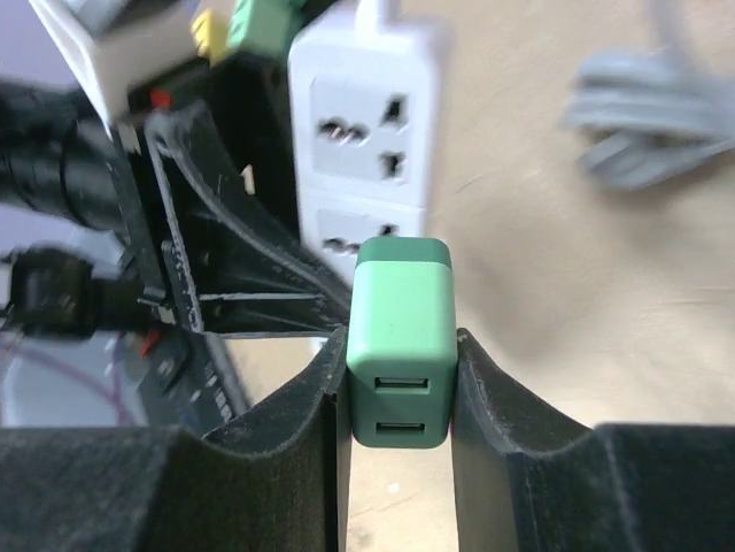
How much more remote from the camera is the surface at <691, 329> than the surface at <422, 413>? 10.1 cm.
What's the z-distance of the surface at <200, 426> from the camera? 47.8 cm.
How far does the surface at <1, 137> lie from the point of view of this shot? 20.5 cm.
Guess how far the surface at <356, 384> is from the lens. 11.4 cm.
